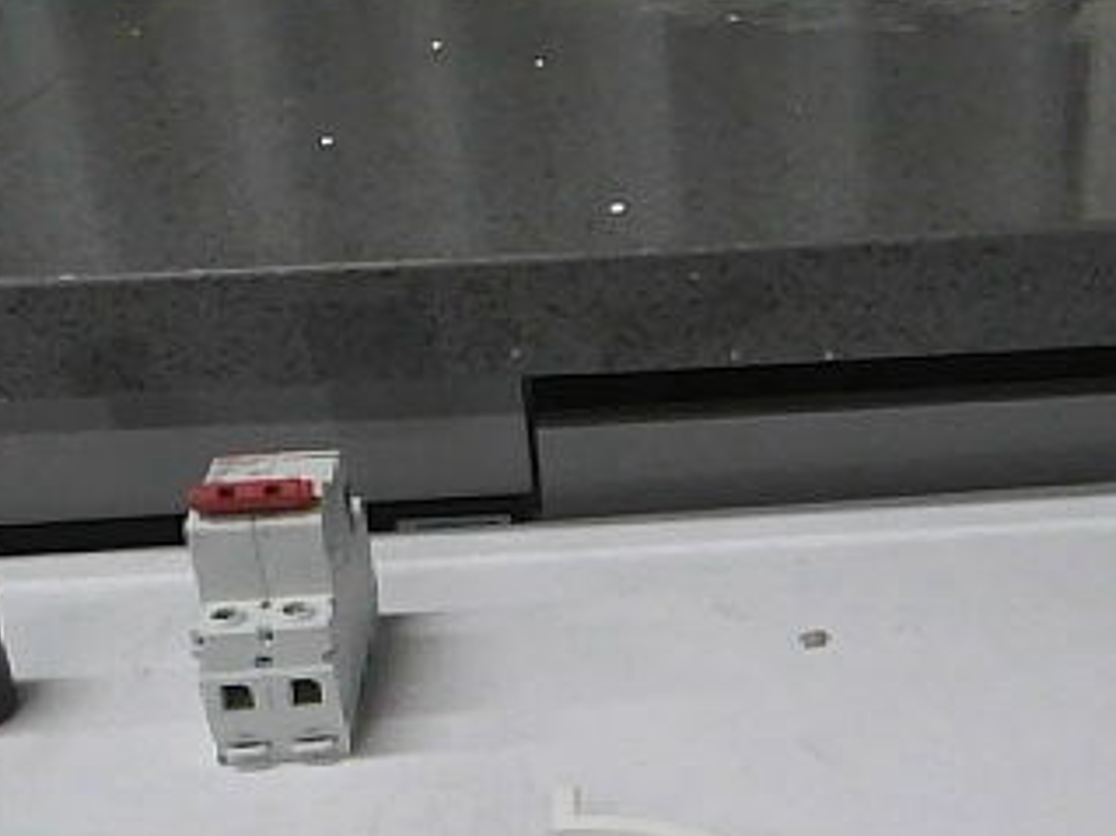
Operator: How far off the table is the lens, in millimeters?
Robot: 258 mm
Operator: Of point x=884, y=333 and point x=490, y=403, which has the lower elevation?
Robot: point x=490, y=403
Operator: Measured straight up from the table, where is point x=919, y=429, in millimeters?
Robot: 22 mm
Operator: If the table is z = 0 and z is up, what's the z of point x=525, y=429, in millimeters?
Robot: 30 mm
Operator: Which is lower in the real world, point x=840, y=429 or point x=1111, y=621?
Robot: point x=1111, y=621
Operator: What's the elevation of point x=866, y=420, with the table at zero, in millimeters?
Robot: 26 mm
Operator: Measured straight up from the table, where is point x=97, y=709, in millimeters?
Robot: 0 mm
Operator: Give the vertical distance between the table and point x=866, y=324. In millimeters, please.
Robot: 71 mm
